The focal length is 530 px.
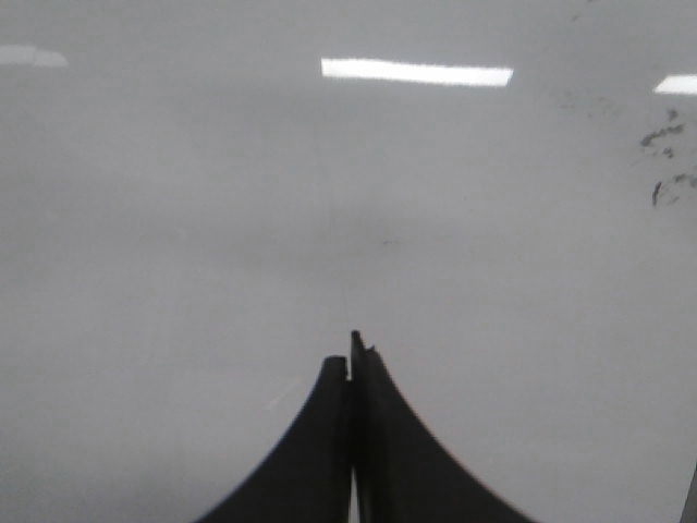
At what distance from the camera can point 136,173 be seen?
1.078 feet

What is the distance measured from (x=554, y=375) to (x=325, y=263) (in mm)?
168

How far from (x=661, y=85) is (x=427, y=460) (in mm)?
304

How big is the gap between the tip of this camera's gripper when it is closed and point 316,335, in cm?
24.2

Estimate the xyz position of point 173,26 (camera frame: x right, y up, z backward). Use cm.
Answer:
(-9.6, 12.4, -30.2)

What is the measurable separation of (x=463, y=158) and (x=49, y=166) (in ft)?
0.82

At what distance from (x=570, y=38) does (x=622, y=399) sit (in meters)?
0.23

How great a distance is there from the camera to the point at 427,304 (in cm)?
34.5

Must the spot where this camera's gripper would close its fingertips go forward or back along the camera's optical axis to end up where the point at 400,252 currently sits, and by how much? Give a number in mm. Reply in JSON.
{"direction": "forward", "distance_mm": 219}

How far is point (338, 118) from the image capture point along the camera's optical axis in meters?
0.31

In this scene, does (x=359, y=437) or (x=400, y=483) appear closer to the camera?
(x=400, y=483)

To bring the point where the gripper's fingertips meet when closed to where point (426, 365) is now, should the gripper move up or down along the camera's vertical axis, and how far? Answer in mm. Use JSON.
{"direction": "down", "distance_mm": 46}

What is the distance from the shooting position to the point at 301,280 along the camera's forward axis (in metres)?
0.34

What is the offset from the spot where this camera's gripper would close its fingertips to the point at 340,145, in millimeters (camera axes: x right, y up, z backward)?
(-6, 93, -201)

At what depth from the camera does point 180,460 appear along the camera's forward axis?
15.36 inches

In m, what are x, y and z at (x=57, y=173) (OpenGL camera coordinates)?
(-0.176, 0.046, -0.331)

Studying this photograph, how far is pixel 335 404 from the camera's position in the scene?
0.09 meters

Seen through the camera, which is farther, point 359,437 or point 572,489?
point 572,489

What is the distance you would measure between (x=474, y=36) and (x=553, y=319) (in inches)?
7.06

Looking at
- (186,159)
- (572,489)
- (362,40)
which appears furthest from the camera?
(572,489)

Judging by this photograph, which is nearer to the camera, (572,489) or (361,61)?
(361,61)

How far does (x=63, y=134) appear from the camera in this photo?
1.061ft

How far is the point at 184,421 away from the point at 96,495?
97 millimetres

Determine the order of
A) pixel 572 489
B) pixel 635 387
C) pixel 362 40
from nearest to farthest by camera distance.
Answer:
pixel 362 40, pixel 635 387, pixel 572 489

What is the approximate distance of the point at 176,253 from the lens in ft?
1.12

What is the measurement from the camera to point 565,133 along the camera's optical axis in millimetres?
310

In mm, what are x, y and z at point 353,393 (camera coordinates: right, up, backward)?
(1, -26, -95)
